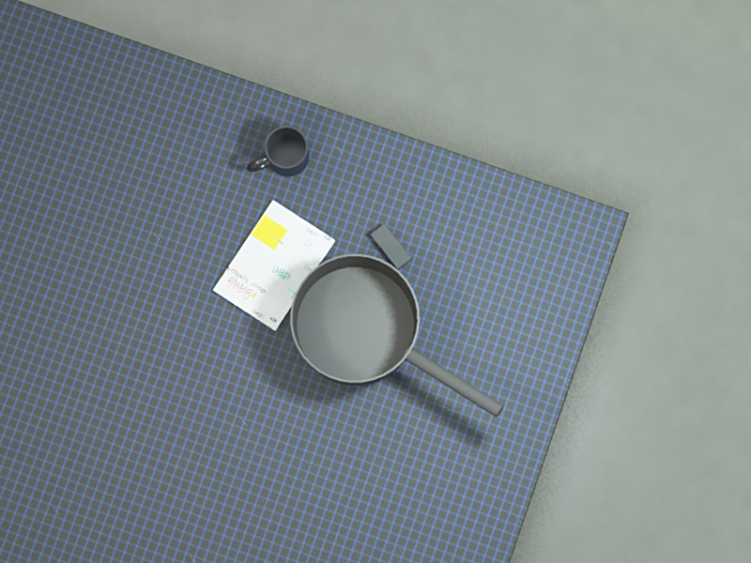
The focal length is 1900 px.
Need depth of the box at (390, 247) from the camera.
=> 3.05 meters
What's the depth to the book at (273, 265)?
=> 3.05 meters
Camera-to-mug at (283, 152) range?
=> 3.08 meters
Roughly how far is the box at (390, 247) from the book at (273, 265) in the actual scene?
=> 0.19 meters
